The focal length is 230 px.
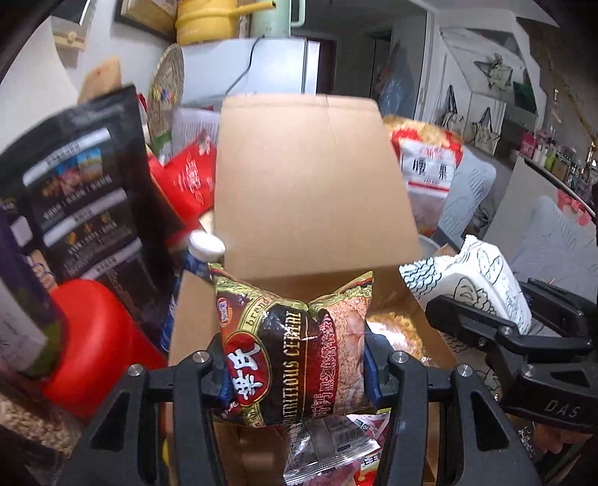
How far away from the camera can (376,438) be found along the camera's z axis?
150mm

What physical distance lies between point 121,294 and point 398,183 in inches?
13.03

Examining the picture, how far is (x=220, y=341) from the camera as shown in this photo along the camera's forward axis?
8.6 centimetres

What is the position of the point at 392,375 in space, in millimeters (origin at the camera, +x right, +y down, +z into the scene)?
(35, 45, 71)

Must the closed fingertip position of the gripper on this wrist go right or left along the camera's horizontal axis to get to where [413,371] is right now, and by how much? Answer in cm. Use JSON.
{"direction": "right", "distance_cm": 4.1}

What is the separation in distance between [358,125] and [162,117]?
0.373 m

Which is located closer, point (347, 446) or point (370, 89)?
point (347, 446)

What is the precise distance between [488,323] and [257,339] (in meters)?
0.103

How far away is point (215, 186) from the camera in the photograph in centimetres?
22.2

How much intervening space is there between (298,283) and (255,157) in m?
0.143

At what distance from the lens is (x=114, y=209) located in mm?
141

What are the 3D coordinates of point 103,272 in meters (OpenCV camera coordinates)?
(-0.170, 0.017, 0.146)

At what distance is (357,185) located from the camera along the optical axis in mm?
249

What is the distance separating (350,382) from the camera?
74 mm

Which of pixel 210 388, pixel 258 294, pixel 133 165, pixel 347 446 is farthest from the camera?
pixel 133 165

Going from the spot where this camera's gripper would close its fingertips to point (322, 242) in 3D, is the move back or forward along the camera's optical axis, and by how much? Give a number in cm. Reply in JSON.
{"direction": "forward", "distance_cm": 9.9}

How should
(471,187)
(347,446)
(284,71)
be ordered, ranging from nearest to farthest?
(347,446), (471,187), (284,71)

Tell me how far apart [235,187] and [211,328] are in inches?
5.50

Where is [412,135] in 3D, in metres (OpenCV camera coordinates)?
(0.187, -0.192, 0.305)

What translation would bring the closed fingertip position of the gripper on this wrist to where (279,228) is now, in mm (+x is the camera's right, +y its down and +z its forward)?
(-18, -58, 93)

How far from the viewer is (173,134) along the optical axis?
1.080 ft

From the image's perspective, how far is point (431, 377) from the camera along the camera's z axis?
0.220 feet

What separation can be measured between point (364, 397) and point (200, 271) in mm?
163

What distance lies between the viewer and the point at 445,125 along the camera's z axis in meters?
1.402

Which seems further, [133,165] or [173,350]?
[133,165]

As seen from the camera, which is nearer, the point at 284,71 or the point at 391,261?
the point at 391,261

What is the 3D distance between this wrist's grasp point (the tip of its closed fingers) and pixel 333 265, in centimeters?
10.5
